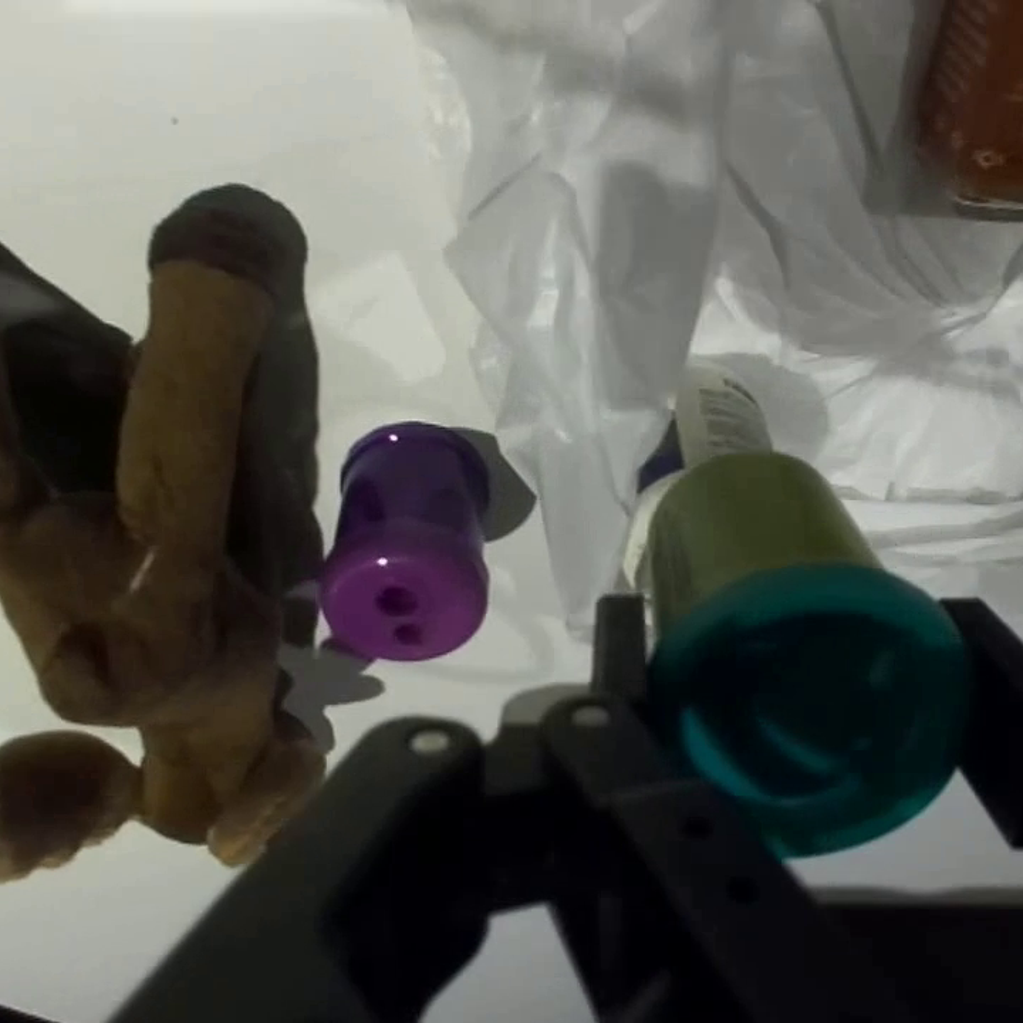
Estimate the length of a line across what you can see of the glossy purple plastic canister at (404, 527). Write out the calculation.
Physical size ~ 7.1 cm
Opposite edges: (403, 660), (406, 422)
Size in pixels = sqrt((406 - 403)**2 + (660 - 422)**2) = 238 px
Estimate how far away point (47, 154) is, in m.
0.252
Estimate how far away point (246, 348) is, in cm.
25.4
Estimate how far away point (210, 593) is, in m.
0.261
